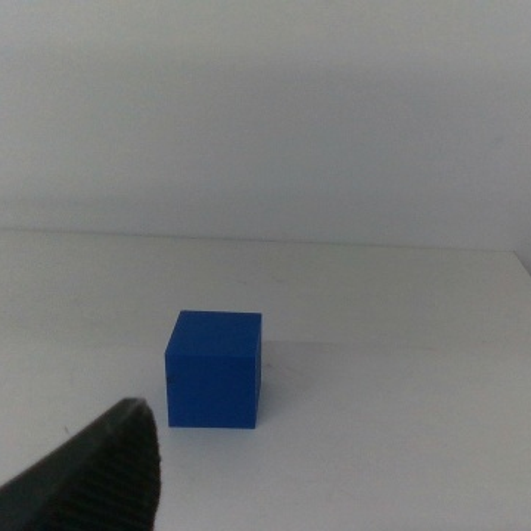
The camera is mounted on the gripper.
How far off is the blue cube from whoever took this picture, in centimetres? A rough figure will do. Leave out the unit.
37
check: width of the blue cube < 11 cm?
Yes
